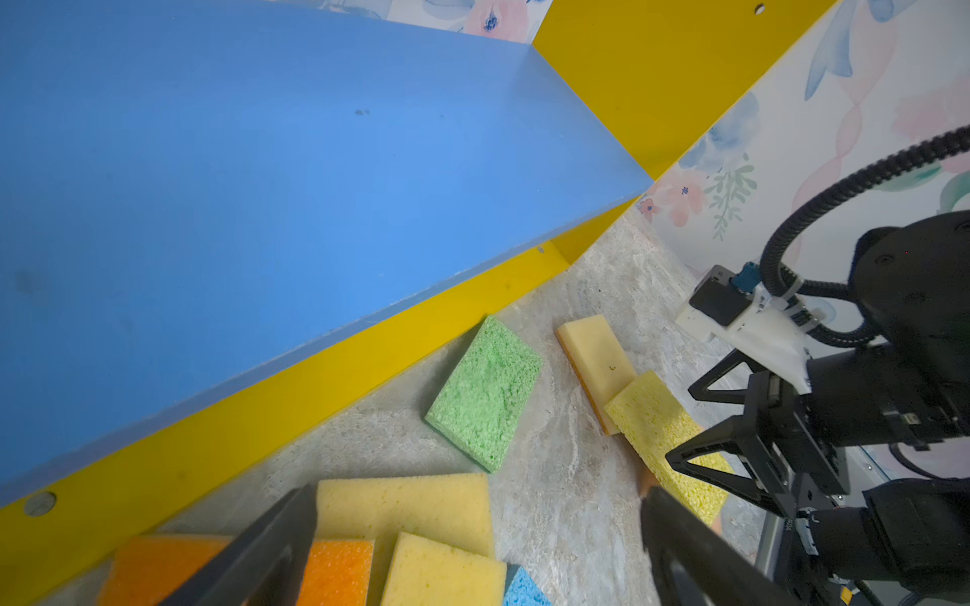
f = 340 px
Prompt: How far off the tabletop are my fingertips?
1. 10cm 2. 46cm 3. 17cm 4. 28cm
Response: 3.

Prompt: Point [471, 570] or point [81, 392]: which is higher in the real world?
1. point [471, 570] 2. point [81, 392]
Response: 2.

